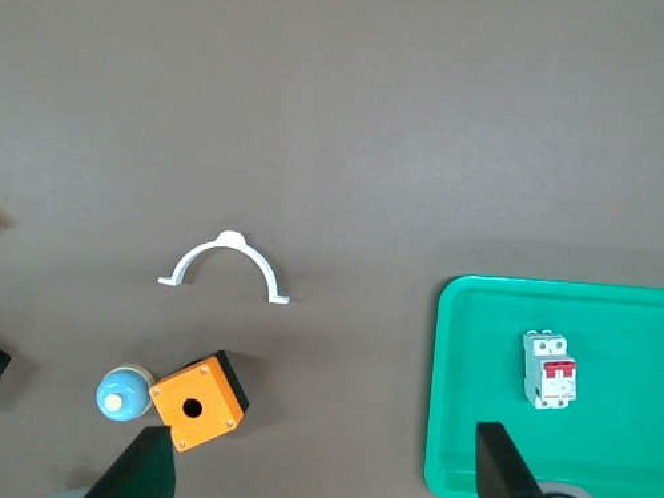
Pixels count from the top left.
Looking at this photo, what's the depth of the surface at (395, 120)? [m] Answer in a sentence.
Seen from the camera, the surface at (395, 120) lies at a depth of 0.58 metres.

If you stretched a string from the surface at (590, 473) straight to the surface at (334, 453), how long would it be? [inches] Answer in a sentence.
From the surface at (590, 473) to the surface at (334, 453) it is 12 inches.

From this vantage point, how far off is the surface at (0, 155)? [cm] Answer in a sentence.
In camera coordinates, the surface at (0, 155) has a depth of 62 centimetres.

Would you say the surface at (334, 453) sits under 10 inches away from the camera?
No.

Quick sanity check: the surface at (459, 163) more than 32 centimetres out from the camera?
Yes.

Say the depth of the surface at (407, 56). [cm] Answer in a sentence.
The surface at (407, 56) sits 57 centimetres from the camera.

